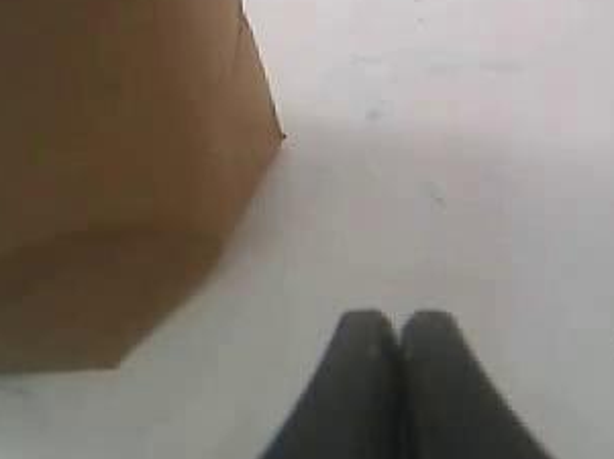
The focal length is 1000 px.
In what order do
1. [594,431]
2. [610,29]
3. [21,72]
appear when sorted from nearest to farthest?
[21,72], [594,431], [610,29]

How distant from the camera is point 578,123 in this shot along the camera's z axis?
450 mm

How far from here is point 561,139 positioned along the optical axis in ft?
1.445

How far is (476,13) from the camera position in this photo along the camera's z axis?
0.541m

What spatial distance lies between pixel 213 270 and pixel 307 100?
125 millimetres

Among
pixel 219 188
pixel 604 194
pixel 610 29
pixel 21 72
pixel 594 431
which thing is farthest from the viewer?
pixel 610 29

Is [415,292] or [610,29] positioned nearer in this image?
[415,292]

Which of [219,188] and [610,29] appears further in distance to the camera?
[610,29]

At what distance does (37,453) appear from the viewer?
12.88 inches

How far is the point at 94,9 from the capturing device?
0.905 feet

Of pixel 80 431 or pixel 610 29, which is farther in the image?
pixel 610 29

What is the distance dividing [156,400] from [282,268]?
73 mm

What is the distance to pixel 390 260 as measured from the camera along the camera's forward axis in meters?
0.386

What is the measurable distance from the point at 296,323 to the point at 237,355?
2.4 centimetres

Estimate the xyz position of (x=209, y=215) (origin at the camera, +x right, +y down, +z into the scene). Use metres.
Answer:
(-0.034, -0.005, 0.355)

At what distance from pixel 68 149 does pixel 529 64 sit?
0.274 meters

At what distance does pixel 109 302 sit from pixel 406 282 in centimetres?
10.8

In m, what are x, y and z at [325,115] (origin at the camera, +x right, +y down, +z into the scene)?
(0.008, -0.054, 0.470)

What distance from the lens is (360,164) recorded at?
43.6cm

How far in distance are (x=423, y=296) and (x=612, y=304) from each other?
0.068 m

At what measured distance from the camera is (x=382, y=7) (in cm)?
55.5

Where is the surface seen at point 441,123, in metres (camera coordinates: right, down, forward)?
(0.062, -0.049, 0.457)

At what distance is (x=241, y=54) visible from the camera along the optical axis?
38.0cm
